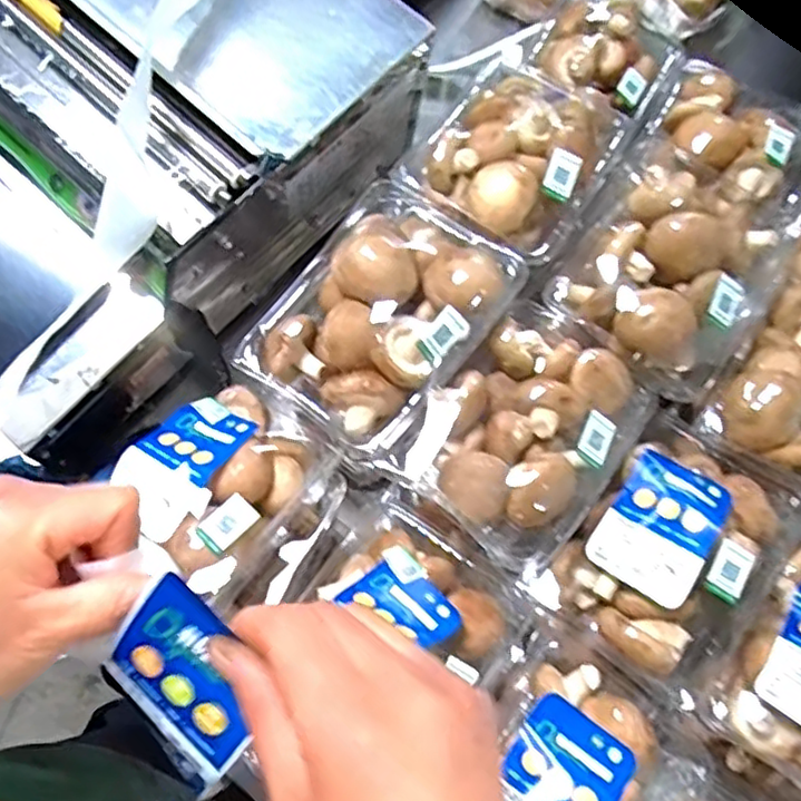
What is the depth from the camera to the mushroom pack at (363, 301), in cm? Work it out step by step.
Opposite edges: (491, 241), (330, 434)
Actual size parallel to the image plane ≈ 17.0 cm
Apparent size = √((491 − 330)² + (434 − 241)²) = 251 px
Focal length ≈ 710 px
Depth = focal length × actual size ÷ apparent size = 710 × 17.0 ÷ 251 = 48.1 cm
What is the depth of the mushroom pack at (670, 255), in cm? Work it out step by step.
Opposite edges: (786, 118), (631, 369)
Actual size parallel to the image plane ≈ 20.7 cm
Apparent size = √((786 − 631)² + (369 − 118)²) = 295 px
Depth = focal length × actual size ÷ apparent size = 710 × 20.7 ÷ 295 = 49.8 cm
